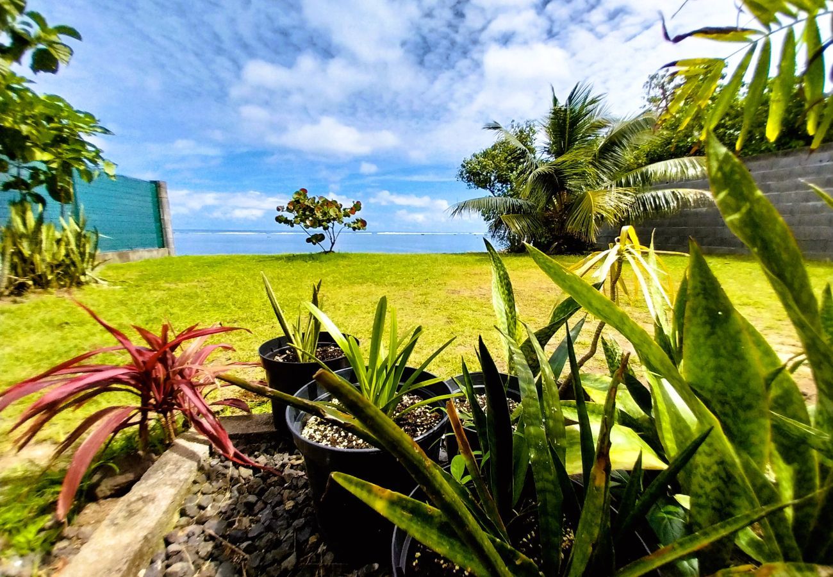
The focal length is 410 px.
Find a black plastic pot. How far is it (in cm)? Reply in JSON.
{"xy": [363, 465], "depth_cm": 70.6}
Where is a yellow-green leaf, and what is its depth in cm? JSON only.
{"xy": [782, 86], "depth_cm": 63.8}
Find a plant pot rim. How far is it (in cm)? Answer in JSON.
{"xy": [355, 450], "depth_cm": 70.0}
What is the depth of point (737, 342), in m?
0.43
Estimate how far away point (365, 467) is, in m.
0.71
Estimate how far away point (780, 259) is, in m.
0.39
